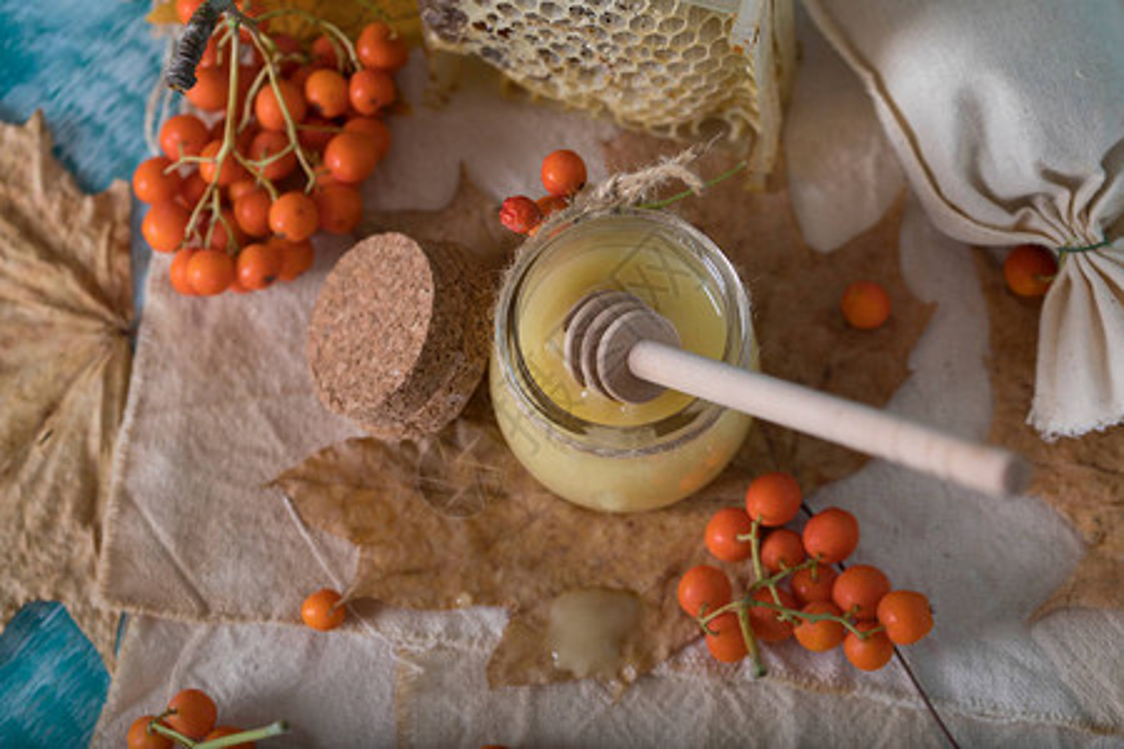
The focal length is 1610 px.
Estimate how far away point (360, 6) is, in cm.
54.6
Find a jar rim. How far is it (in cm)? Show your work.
Pixel: (633, 433)
Edge pixels: (510, 390), (745, 290)
Span in pixels = sqrt((745 - 510)^2 + (390 - 290)^2) = 255 px
Physical span ≈ 7.0 cm
Depth = focal length * physical span / span in pixels = 1610 * 7.0 / 255 = 44.2 cm
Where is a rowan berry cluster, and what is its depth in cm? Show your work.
Pixel: (798, 585)
Edge pixels: (708, 548), (927, 632)
Span in pixels = sqrt((927 - 708)^2 + (632 - 548)^2) = 235 px
Physical span ≈ 7.1 cm
Depth = focal length * physical span / span in pixels = 1610 * 7.1 / 235 = 48.6 cm
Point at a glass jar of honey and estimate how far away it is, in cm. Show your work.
Pixel: (593, 420)
Edge pixels: (608, 510), (625, 210)
Span in pixels = sqrt((625 - 608)^2 + (510 - 210)^2) = 300 px
Physical span ≈ 8.6 cm
Depth = focal length * physical span / span in pixels = 1610 * 8.6 / 300 = 46.2 cm
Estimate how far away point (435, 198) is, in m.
0.55
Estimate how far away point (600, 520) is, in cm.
51.6
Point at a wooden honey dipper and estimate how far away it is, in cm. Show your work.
Pixel: (660, 363)
Edge pixels: (565, 328), (1025, 483)
Span in pixels = sqrt((1025 - 565)^2 + (483 - 328)^2) = 485 px
Physical span ≈ 11.8 cm
Depth = focal length * physical span / span in pixels = 1610 * 11.8 / 485 = 39.2 cm
